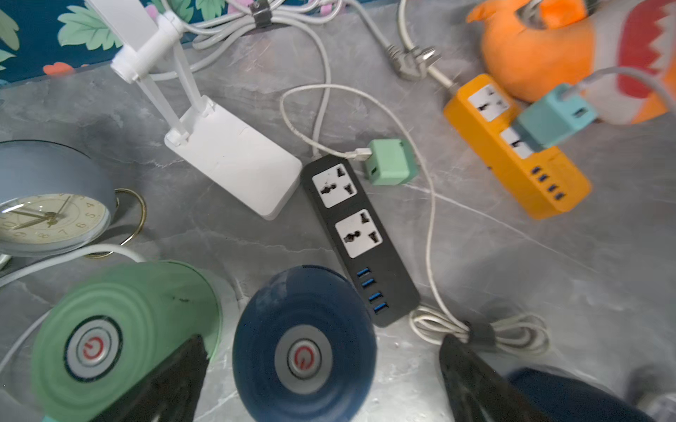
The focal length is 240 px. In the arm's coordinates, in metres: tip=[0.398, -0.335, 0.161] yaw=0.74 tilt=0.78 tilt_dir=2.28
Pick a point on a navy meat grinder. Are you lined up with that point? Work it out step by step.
Navy meat grinder: at (304, 346)
Where the gripper would land if it went straight down: (325, 334)
Offset right in the picture ≈ -0.010 m
Offset up in the picture ≈ -0.005 m
Picture right, in the arm's axes = (cos(yaw), sin(yaw)) = (cos(0.74), sin(0.74)) = (0.738, 0.674)
Picture up, in the arm's axes = (-sin(yaw), cos(yaw)) = (-0.674, 0.738)
Move = offset right × picture right + offset up × picture up = -0.010 × (0.738, 0.674) + (-0.005) × (-0.674, 0.738) = (-0.004, -0.010) m
Goal = tip + move = (0.398, -0.335) + (-0.004, -0.010) = (0.394, -0.345) m
Length of the move = √((-0.004)² + (-0.010)²) = 0.011 m
Lined up (within 0.02 m)? 0.011 < 0.02, so yes
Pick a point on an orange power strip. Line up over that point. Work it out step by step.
Orange power strip: at (520, 176)
Where the gripper would land if it went straight down: (325, 334)
Offset right in the picture ≈ 0.205 m
Offset up in the picture ≈ 0.127 m
Picture right, in the arm's axes = (cos(yaw), sin(yaw)) = (cos(0.74), sin(0.74)) = (0.738, 0.674)
Picture up, in the arm's axes = (-sin(yaw), cos(yaw)) = (-0.674, 0.738)
Move = offset right × picture right + offset up × picture up = 0.205 × (0.738, 0.674) + 0.127 × (-0.674, 0.738) = (0.066, 0.232) m
Goal = tip + move = (0.398, -0.335) + (0.066, 0.232) = (0.464, -0.103) m
Length of the move = √(0.066² + 0.232²) = 0.241 m
Already lined up (within 0.02 m)? 0.241 ≥ 0.02, so no
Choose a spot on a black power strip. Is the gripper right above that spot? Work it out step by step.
Black power strip: at (360, 237)
Where the gripper would land if it went straight down: (325, 334)
Offset right in the picture ≈ 0.034 m
Offset up in the picture ≈ 0.065 m
Picture right, in the arm's axes = (cos(yaw), sin(yaw)) = (cos(0.74), sin(0.74)) = (0.738, 0.674)
Picture up, in the arm's axes = (-sin(yaw), cos(yaw)) = (-0.674, 0.738)
Move = offset right × picture right + offset up × picture up = 0.034 × (0.738, 0.674) + 0.065 × (-0.674, 0.738) = (-0.019, 0.071) m
Goal = tip + move = (0.398, -0.335) + (-0.019, 0.071) = (0.379, -0.264) m
Length of the move = √((-0.019)² + 0.071²) = 0.073 m
Lined up (within 0.02 m)? 0.073 ≥ 0.02, so no
